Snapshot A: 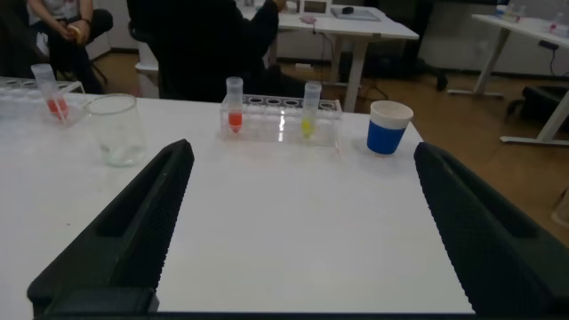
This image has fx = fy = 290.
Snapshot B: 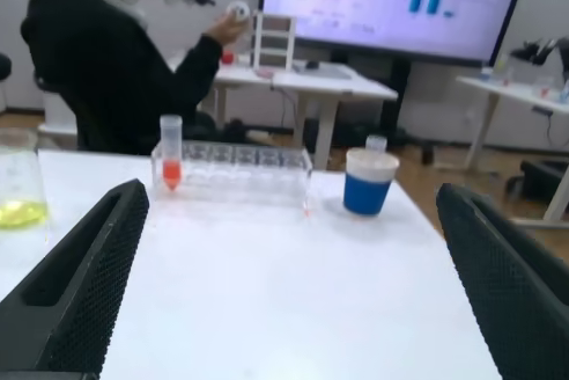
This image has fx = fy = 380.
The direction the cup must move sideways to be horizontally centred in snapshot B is left.
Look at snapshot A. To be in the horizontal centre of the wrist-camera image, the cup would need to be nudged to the left.
